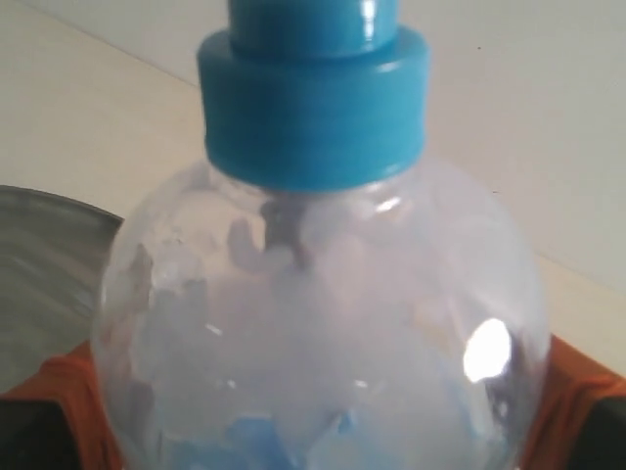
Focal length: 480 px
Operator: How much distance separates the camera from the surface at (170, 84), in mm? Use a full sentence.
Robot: From where the picture was taken, the surface at (170, 84) is about 526 mm away.
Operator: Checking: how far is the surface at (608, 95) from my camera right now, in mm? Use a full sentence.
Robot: The depth of the surface at (608, 95) is 448 mm.
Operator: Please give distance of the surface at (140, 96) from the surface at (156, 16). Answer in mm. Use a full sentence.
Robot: Measured in 3D, the distance from the surface at (140, 96) to the surface at (156, 16) is 94 mm.
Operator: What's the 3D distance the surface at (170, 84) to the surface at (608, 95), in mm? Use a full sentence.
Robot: As the crow flies, the surface at (170, 84) to the surface at (608, 95) is 434 mm.
